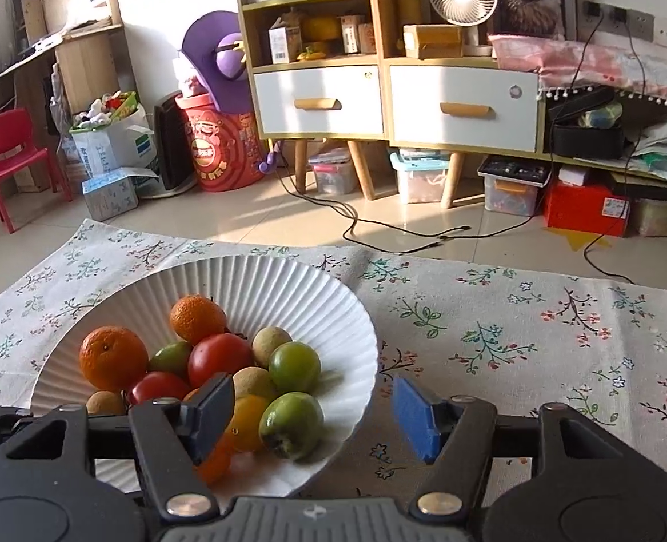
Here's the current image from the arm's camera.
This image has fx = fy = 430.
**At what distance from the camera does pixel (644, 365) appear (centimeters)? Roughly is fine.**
22 centimeters.

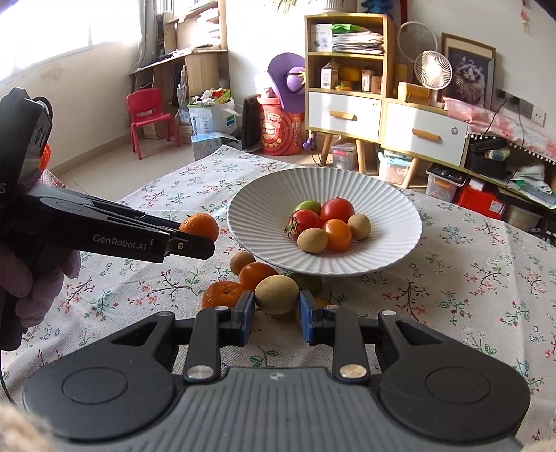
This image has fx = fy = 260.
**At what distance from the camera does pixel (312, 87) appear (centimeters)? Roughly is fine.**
109 centimeters.

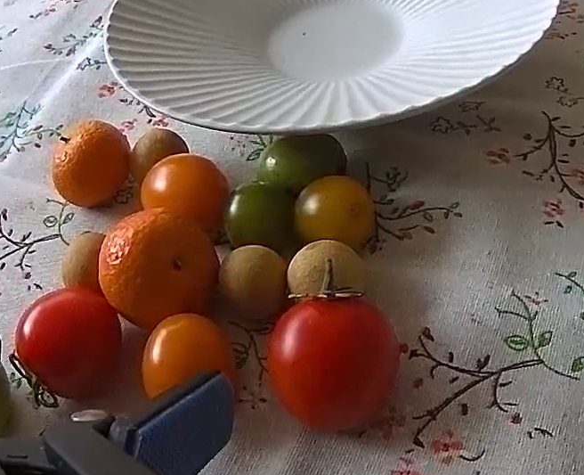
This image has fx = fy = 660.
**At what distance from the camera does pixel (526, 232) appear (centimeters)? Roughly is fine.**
23 centimeters.

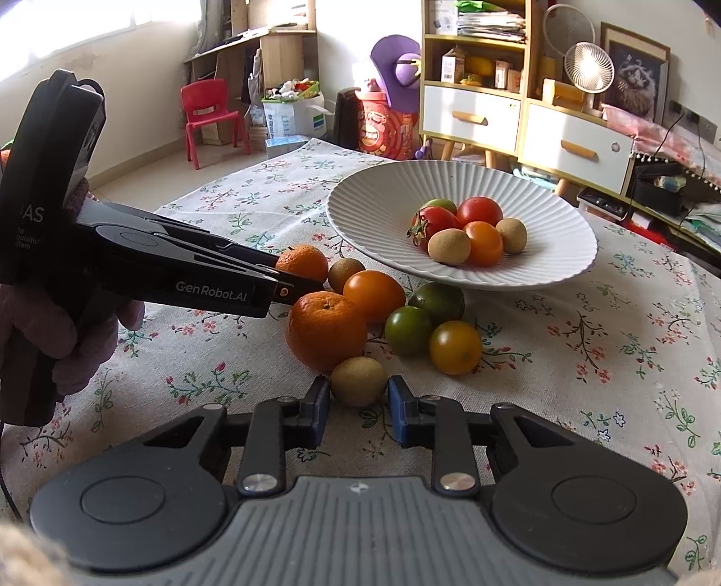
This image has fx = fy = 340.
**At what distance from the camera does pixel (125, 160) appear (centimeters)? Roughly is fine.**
173 centimeters.

